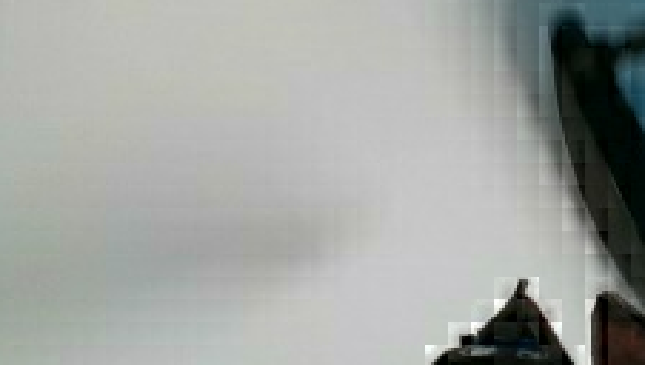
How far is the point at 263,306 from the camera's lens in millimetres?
315

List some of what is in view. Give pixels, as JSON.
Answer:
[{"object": "handle", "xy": [643, 198]}]

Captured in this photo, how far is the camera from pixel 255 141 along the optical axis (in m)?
0.306

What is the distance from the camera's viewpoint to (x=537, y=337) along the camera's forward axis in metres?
0.136

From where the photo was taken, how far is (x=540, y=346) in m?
0.132
